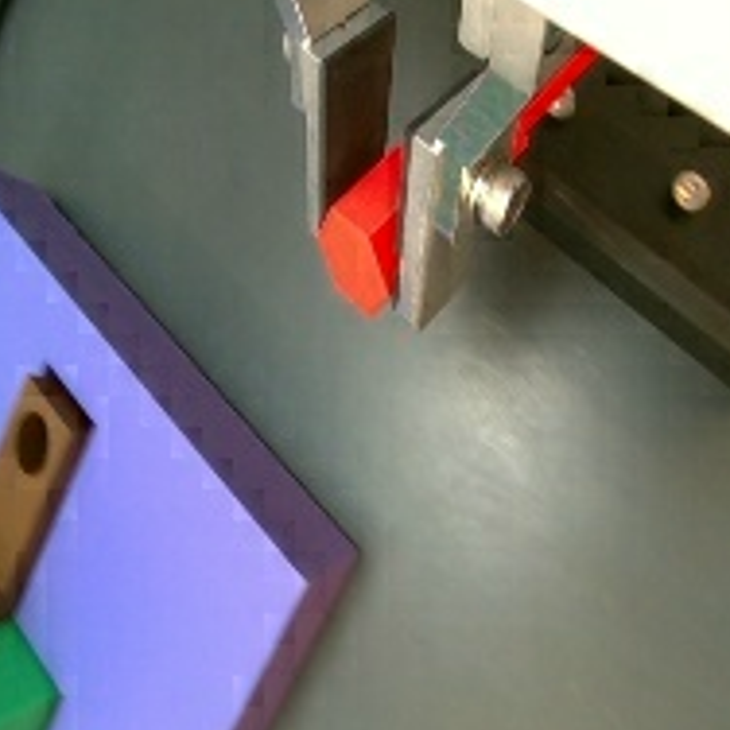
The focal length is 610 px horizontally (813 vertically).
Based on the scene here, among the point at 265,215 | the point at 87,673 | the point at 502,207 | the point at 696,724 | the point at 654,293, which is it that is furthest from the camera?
the point at 265,215

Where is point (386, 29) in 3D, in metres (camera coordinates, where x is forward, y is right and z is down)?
(0.142, 0.005, -0.059)

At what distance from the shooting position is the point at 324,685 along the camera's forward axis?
255 millimetres

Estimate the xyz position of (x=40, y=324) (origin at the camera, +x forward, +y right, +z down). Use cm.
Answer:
(24.9, -13.5, -1.3)

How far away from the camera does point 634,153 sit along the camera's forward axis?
8.49 inches

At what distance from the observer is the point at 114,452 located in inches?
9.14

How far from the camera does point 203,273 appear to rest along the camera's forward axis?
286 mm

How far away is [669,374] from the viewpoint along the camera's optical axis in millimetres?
215

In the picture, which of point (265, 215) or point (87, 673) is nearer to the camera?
point (87, 673)

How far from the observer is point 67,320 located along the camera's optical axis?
243mm

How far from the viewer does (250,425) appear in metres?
0.273

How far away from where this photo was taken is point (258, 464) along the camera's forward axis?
0.246 m

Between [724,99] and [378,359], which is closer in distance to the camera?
[724,99]

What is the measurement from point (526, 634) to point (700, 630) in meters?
0.058

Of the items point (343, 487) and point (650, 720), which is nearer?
point (650, 720)

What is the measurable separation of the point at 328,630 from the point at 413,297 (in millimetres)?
154

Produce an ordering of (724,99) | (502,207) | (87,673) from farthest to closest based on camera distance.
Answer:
(87,673) > (502,207) > (724,99)

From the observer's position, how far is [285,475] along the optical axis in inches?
10.04

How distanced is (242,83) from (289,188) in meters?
0.047

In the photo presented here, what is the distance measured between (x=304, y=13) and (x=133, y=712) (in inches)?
7.72

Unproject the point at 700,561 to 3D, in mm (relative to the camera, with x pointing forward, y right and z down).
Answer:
(209, 115, 50)

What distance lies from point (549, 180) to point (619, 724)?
0.144 metres

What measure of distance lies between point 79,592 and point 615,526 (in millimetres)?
204
